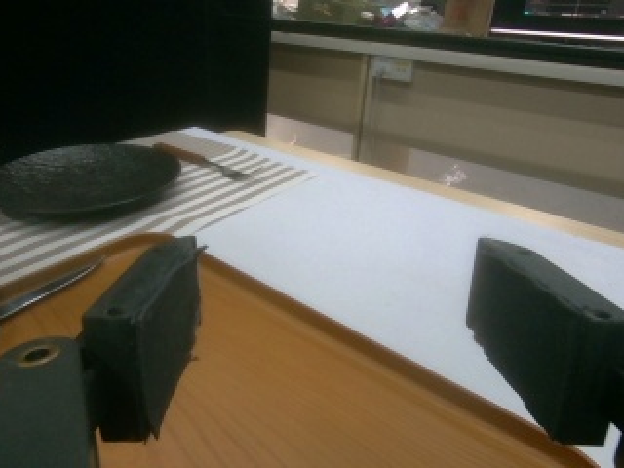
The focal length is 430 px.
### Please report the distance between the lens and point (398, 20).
Point (398, 20) sits about 61.0 in away.

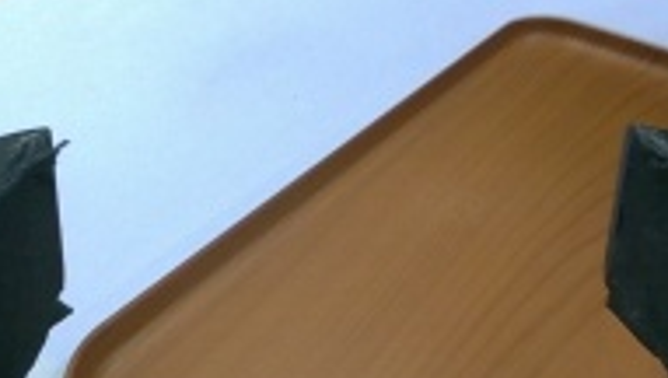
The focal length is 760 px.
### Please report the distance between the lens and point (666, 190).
Point (666, 190) sits about 3.7 in away.

